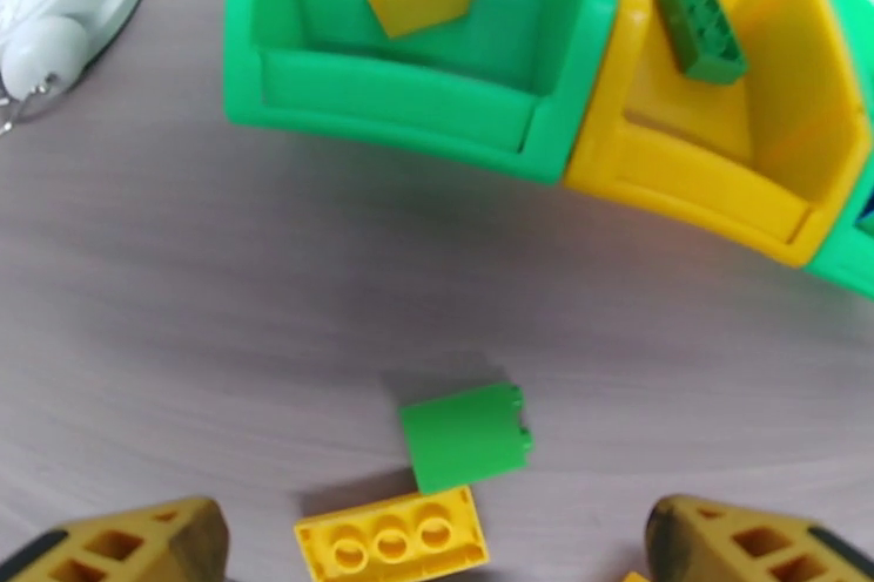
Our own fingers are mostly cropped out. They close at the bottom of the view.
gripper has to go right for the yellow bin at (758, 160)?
yep

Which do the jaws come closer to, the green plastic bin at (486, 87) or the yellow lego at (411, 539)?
the yellow lego

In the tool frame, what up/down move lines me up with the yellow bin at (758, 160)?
up: 5.5 centimeters

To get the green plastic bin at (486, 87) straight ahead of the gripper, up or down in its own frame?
up

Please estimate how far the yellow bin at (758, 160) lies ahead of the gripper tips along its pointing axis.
14.2 centimeters

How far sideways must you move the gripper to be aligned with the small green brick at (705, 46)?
right: 13.2 centimeters

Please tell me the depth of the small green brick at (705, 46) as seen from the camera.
18.2 centimeters

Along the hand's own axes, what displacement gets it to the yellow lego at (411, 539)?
left: 0.8 centimeters; down: 6.7 centimeters; forward: 4.4 centimeters

